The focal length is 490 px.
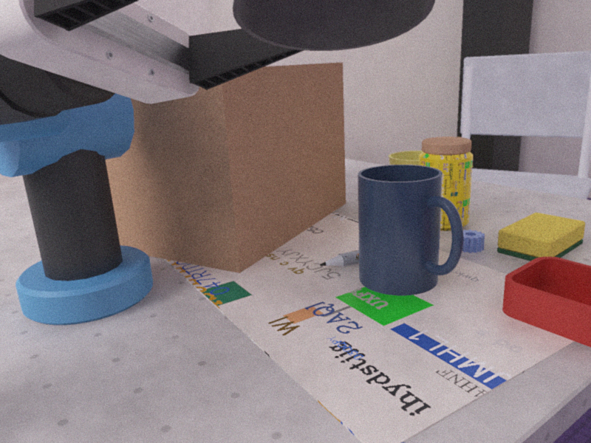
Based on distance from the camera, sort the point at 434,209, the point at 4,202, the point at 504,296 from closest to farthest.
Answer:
the point at 504,296
the point at 434,209
the point at 4,202

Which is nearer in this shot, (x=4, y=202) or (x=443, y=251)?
(x=443, y=251)

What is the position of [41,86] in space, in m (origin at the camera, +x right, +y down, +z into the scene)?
(-0.159, -0.084, 0.305)

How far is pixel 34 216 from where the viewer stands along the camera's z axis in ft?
1.517

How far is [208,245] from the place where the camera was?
56.2 cm

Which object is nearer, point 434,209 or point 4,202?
point 434,209

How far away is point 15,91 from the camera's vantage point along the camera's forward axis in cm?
31.4

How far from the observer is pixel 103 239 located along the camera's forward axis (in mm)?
479

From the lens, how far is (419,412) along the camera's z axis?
0.319m

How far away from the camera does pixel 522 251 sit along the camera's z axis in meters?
0.548

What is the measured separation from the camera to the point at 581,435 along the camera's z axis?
3.743 ft

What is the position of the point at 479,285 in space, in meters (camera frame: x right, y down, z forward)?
(0.184, 0.064, 0.491)

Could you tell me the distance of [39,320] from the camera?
1.507 feet

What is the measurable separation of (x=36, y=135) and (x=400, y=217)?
1.051 ft

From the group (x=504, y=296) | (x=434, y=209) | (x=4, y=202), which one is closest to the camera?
(x=504, y=296)

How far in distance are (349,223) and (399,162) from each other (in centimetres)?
11.7

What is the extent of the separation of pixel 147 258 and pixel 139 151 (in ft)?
0.438

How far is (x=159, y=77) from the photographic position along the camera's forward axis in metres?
0.322

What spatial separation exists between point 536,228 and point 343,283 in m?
0.238

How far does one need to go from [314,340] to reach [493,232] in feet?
1.124

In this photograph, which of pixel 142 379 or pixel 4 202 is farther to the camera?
pixel 4 202

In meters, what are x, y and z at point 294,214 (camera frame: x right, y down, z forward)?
(-0.001, -0.009, 0.649)

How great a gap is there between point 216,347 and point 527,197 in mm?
593
